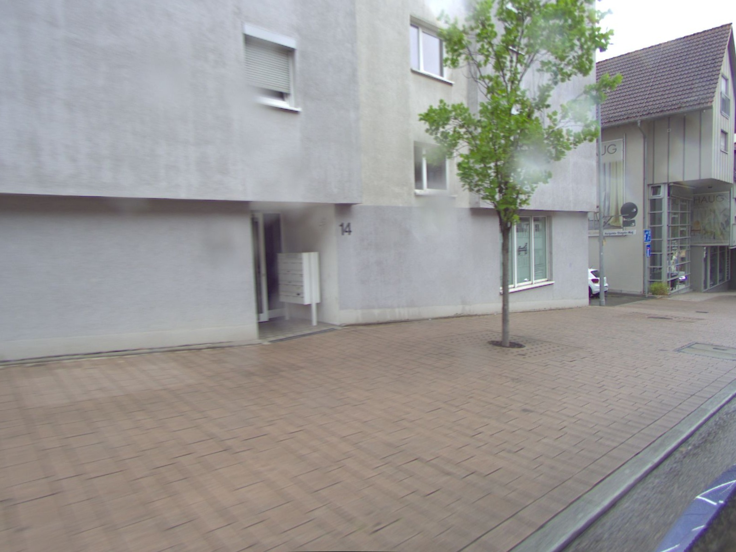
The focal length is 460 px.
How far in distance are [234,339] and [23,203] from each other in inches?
136

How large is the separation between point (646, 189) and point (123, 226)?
85.5ft

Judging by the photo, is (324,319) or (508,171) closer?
(508,171)

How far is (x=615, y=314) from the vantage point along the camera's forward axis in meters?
14.3

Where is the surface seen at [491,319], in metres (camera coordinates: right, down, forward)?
(2.98, 1.02, 11.26)

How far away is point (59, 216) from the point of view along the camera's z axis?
5.73 m

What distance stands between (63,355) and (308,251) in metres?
4.58

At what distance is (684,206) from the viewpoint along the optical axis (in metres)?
26.5

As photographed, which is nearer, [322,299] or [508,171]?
[508,171]

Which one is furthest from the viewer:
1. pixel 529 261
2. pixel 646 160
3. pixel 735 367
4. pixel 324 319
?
pixel 646 160

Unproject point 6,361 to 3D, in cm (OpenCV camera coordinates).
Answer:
(-437, 100, 532)

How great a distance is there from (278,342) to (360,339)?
139cm

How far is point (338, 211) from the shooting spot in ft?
29.6

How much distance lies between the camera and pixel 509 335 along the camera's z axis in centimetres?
899

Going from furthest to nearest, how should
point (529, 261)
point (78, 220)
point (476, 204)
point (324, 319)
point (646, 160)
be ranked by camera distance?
1. point (646, 160)
2. point (529, 261)
3. point (476, 204)
4. point (324, 319)
5. point (78, 220)

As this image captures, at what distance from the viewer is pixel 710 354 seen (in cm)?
815

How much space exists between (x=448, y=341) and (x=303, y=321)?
10.1 ft

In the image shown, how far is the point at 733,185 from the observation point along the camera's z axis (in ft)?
91.1

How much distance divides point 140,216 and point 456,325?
6498 mm

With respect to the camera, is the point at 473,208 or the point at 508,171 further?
the point at 473,208

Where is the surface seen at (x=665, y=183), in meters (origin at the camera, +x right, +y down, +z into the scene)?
(15.62, -4.68, 24.85)

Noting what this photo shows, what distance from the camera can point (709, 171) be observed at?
23.4 metres

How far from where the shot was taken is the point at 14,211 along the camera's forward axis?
17.7ft
